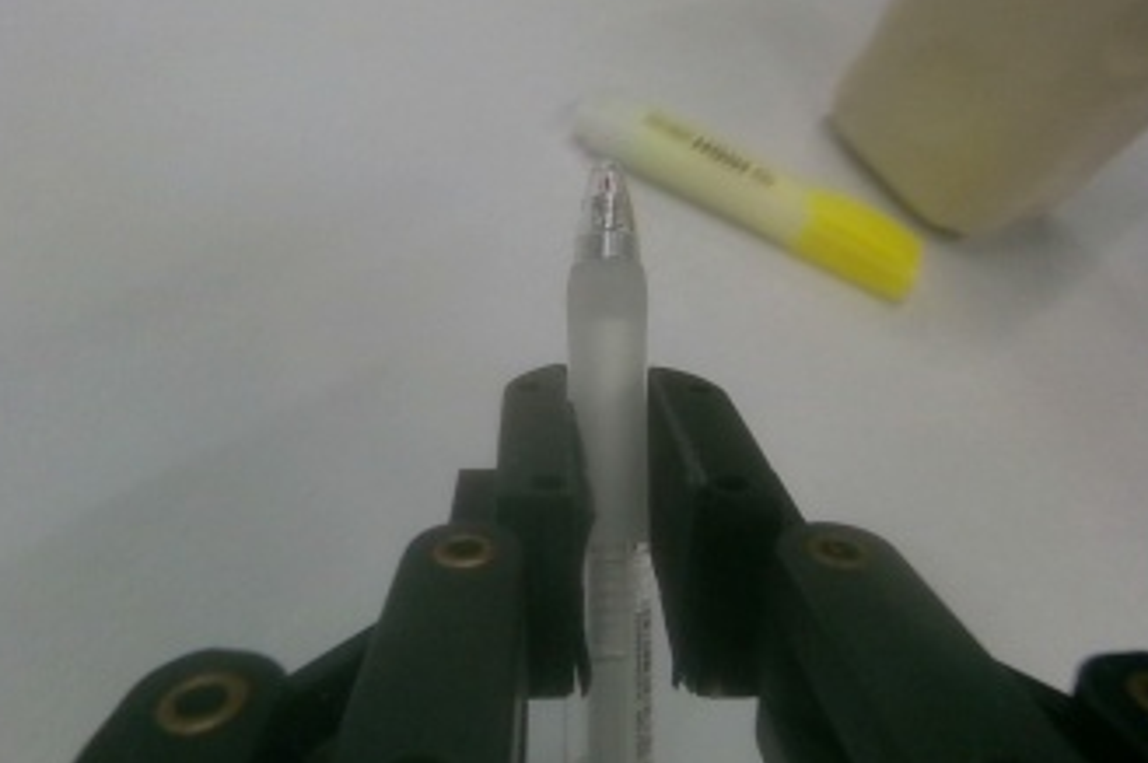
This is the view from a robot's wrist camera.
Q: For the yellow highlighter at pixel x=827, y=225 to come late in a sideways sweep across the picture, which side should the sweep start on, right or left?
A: left
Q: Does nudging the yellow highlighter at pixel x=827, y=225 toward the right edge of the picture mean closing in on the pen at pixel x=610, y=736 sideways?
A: no
